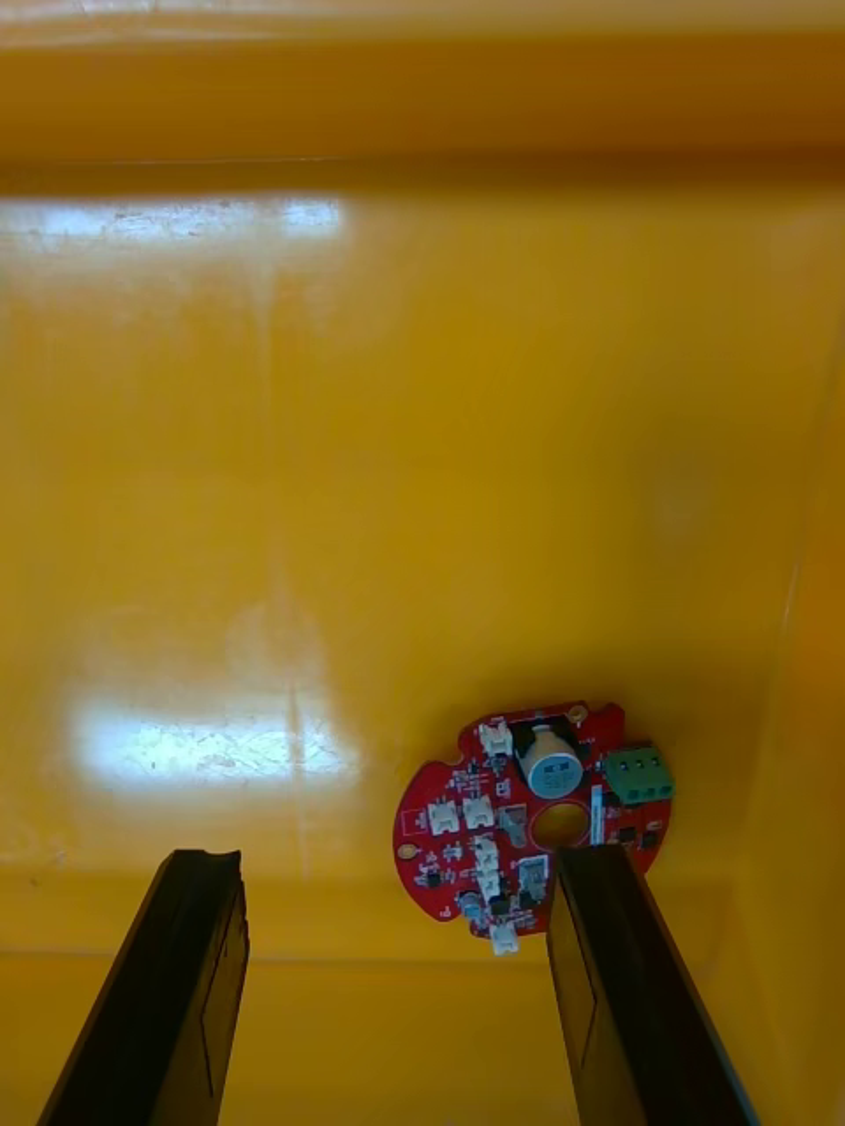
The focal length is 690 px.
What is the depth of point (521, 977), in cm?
25.0
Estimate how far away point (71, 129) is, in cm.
14.1
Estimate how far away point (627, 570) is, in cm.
19.7
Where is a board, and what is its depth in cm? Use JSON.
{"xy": [527, 827], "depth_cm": 21.7}
